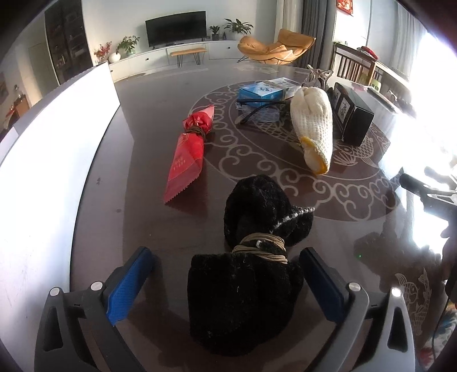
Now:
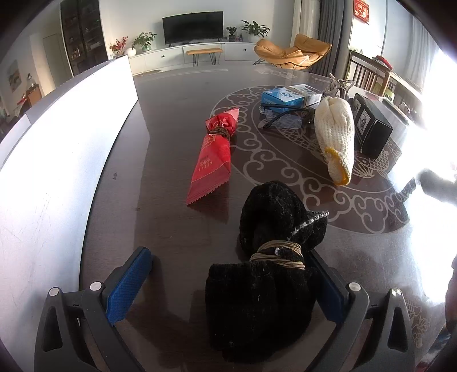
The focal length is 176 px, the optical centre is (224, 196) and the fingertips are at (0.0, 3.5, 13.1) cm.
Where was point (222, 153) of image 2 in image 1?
[194, 151]
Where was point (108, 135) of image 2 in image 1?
[91, 141]
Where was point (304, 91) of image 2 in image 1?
[283, 85]
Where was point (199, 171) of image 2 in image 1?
[174, 170]
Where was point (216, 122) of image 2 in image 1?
[191, 121]
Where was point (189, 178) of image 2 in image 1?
[167, 177]
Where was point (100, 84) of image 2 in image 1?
[82, 92]
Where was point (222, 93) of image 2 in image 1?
[201, 92]
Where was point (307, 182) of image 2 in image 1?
[284, 173]
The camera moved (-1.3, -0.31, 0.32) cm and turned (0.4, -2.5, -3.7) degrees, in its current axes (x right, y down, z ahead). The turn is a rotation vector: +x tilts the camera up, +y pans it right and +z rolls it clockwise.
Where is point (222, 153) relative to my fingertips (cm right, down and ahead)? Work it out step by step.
Same point in image 1: (194, 151)
Lens distortion: small
Without the rotation = (194, 151) rotated by (-0.4, 2.5, 3.7) degrees = (205, 151)
Disparity in x = 205 − 222 = -17 px
Pixels from centre = 205 − 224 = -19 px
Depth = (focal length × move right − pixels from centre × move ahead) / disparity = (176 × (-1.3) − (-19) × 0.32) / (-17) = (-228.8 − (-6.08)) / (-17) = -222.72 / (-17) = 13.1 cm
Right of the camera = (x − centre x) × depth / focal length = (222 − 224) × 13.1 / 176 = -0.1 cm
Down from the camera = (y − centre y) × depth / focal length = (153 − 196) × 13.1 / 176 = -3.2 cm
From the fingertips = (right, down, depth) − fingertips = (-0.1, -3.2, 13.1) − (0.0, 3.5, 13.1) = (-0.1, -6.7, 0.0) cm
Would closing now pinch that exact spot? no
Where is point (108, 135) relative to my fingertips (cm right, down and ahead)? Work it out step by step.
Same point in image 1: (91, 141)
Lens distortion: too large to triangulate
Depth ≈ 18.7 cm
Right of the camera ≈ -15.4 cm
Down from the camera ≈ -8.1 cm
From the fingertips = (right, down, depth) − fingertips = (-15.4, -8.1, 18.7) − (0.0, 3.5, 13.1) = (-15.4, -11.6, 5.6) cm
Would closing now pinch that exact spot? no
